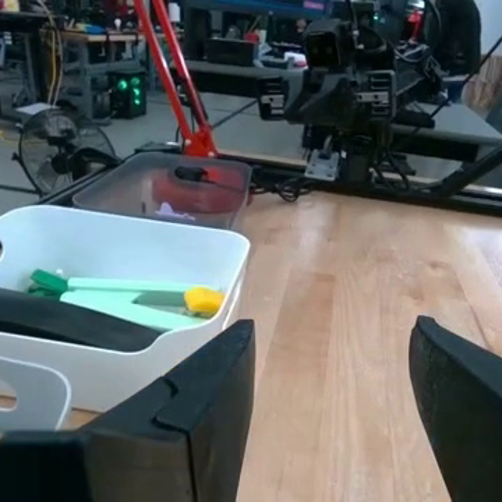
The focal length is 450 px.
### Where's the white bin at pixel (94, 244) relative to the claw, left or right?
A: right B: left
B

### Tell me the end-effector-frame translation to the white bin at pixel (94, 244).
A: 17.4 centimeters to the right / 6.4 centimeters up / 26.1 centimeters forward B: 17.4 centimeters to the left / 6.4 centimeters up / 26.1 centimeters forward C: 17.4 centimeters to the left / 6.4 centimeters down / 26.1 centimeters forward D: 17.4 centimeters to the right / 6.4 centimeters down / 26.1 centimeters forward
C

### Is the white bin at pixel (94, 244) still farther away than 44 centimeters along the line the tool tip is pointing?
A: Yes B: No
B

